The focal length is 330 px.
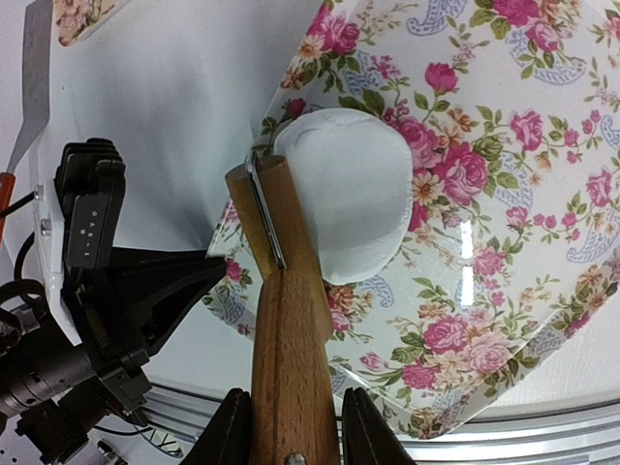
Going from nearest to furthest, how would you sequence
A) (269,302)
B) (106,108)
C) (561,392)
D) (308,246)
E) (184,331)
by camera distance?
1. (269,302)
2. (308,246)
3. (561,392)
4. (106,108)
5. (184,331)

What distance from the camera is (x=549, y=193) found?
141 millimetres

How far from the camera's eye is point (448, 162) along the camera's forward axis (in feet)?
0.510

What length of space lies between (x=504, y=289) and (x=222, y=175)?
18.3cm

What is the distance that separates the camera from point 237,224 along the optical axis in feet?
0.681

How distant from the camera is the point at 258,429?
7.0cm

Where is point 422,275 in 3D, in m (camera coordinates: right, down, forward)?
(0.068, 0.024, 0.181)

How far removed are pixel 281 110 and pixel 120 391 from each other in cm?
17.4

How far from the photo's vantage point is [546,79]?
123mm

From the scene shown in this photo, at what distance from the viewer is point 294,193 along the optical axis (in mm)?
149

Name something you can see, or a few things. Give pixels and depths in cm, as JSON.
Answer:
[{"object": "roller handle", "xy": [286, 328], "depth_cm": 10.9}]

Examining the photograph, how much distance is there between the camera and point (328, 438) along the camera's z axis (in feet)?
0.253

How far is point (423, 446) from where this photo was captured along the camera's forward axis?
8.60 inches

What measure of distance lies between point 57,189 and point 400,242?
162 mm

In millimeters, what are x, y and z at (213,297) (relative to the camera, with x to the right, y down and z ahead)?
(-66, 48, 239)

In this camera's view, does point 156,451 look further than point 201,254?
Yes

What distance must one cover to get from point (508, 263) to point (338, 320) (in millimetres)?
110

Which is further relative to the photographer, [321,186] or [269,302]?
[321,186]
